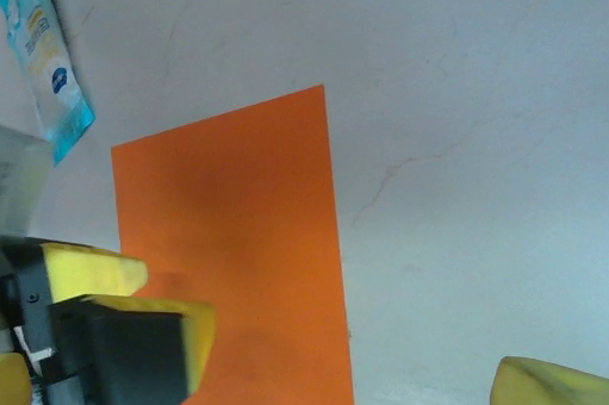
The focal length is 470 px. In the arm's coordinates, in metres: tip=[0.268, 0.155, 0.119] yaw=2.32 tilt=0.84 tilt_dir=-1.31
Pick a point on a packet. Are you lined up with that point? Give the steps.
Packet: pixel (42, 56)
Going straight down, the gripper lands at: (469, 279)
Error right in the picture ≈ -0.344 m
Error up in the picture ≈ 0.128 m
Picture right, in the arm's axes = (cos(yaw), sin(yaw)) = (cos(2.32), sin(2.32)) = (-0.681, 0.732)
Picture up, in the arm's axes = (-sin(yaw), cos(yaw)) = (-0.732, -0.681)
Move = error right * picture right + error up * picture up = -0.344 * (-0.681, 0.732) + 0.128 * (-0.732, -0.681) = (0.141, -0.339) m
Goal = tip + move = (0.268, 0.155) + (0.141, -0.339) = (0.409, -0.184) m
Distance to move = sqrt(0.141^2 + (-0.339)^2) = 0.367 m
Lined up (within 0.02 m)? 0.367 >= 0.02, so no
